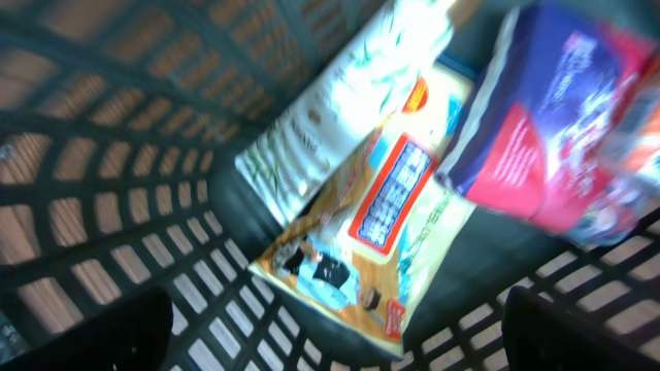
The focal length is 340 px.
- Estimate the sideways and vertical offset of the basket at (147, 82) from the gripper's line of sight. Tell me briefly.
- I'd say 8.5 cm to the left and 4.8 cm up.
- Measure how far the purple-and-red pouch at (521, 166) is from the gripper's fingertips. Tell me briefly.
- The gap is 17.1 cm.
- Along the gripper's forward direction, how far do the fingertips have left to the basket at (147, 82)? Tell me briefly.
- Close to 8.9 cm.
